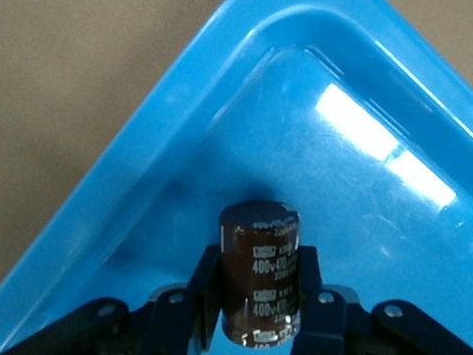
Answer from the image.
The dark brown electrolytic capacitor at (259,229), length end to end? 0.049 m.
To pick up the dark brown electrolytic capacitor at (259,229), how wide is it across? 0.025 m.
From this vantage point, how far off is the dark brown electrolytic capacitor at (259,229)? 0.124 m.
